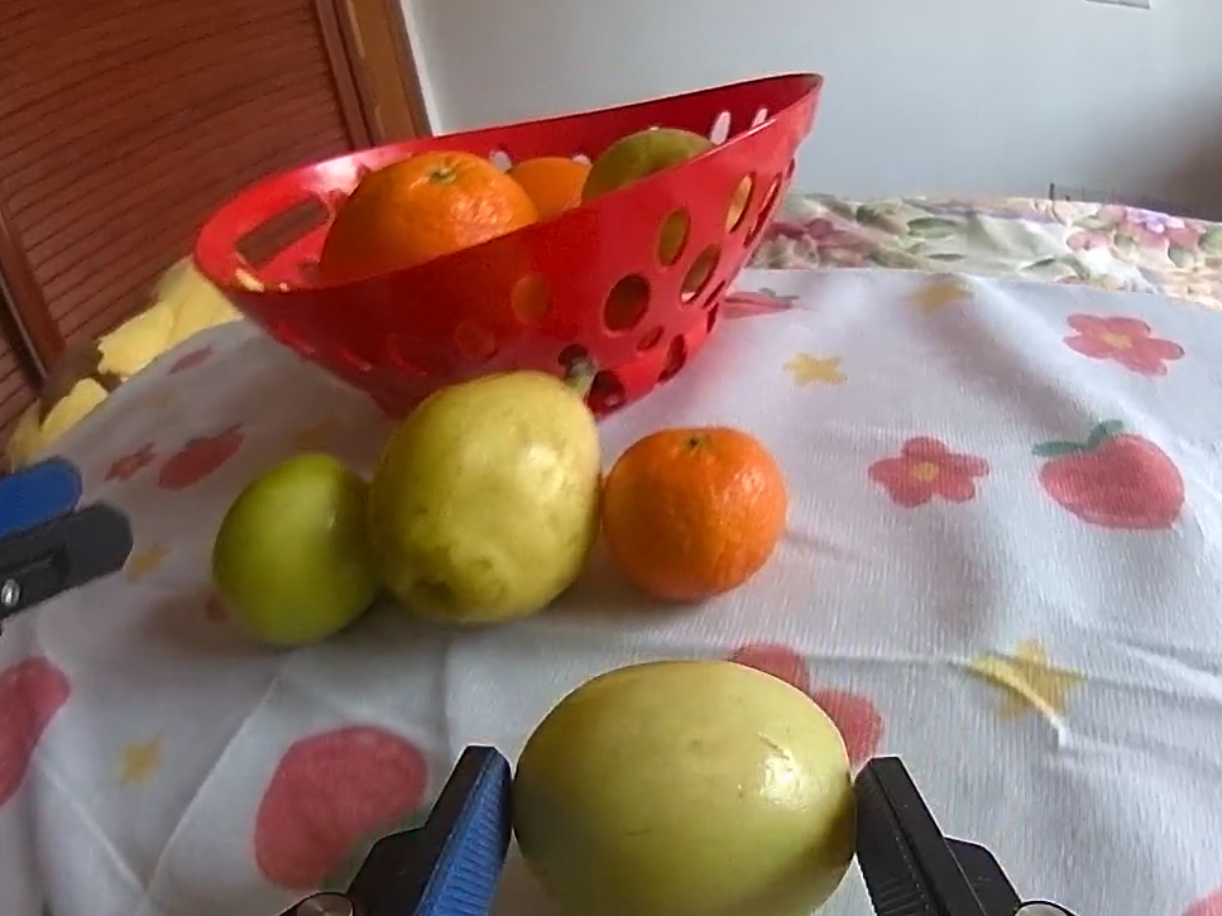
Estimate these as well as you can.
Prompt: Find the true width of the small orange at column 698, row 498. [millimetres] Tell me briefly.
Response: 44mm wide.

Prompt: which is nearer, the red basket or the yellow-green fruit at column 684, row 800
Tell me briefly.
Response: Closer: the yellow-green fruit

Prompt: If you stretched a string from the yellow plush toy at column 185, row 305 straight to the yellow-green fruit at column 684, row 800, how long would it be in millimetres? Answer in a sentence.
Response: They're about 788mm apart.

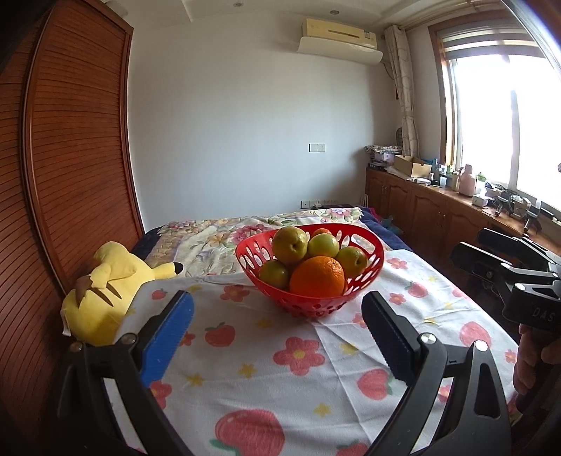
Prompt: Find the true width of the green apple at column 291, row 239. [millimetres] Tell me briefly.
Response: 54mm wide.

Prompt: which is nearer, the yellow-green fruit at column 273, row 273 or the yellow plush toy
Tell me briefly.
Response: Closer: the yellow-green fruit

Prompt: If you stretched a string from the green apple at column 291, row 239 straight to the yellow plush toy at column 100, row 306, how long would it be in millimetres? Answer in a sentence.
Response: They're about 511mm apart.

